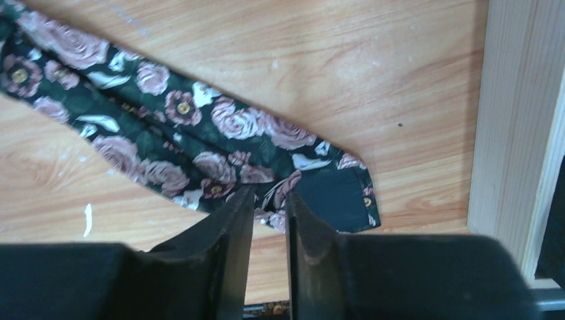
From the lens, the rose-printed fabric at (196, 145) is about 7.3in away.
The left/right displacement of the rose-printed fabric at (196, 145) relative to the tool tip is 1.9in left.
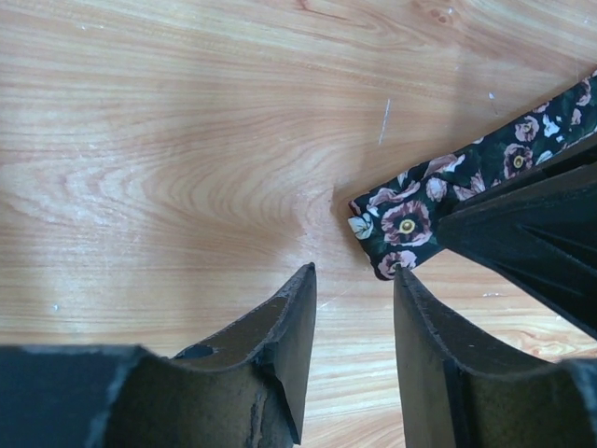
From the lens, the rose-printed fabric at (402, 207) is about 7.9in away.
The left/right displacement of the rose-printed fabric at (402, 207) relative to the tool tip is 0.9in right.
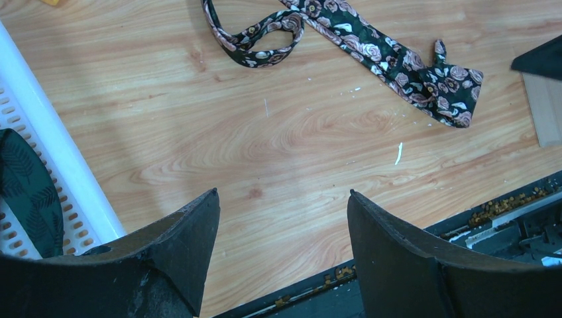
From the lens, the rose-printed fabric at (438, 87) is about 15.1in away.
The left/right displacement of the rose-printed fabric at (438, 87) relative to the tool tip is 8.1in right.
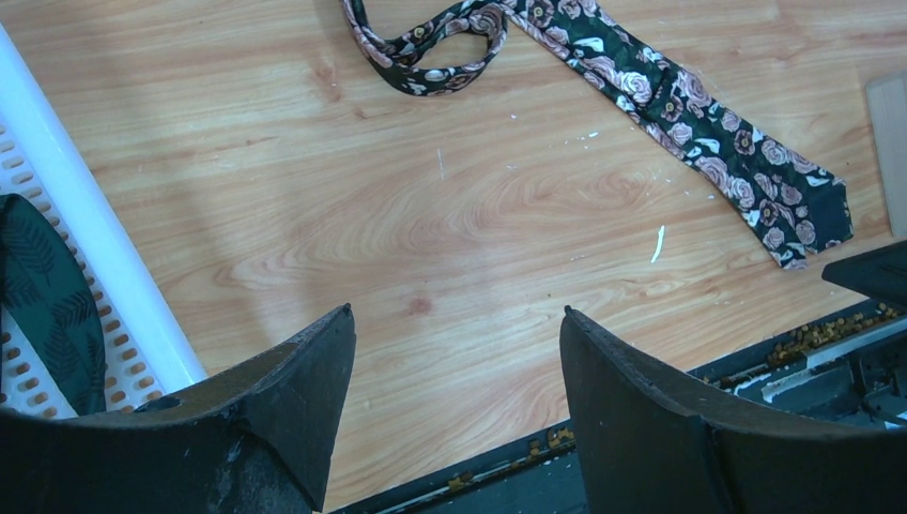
From the lens, the rose-printed fabric at (785, 193) is about 16.6in away.
The left/right displacement of the rose-printed fabric at (785, 193) relative to the tool tip is 11.8in right.
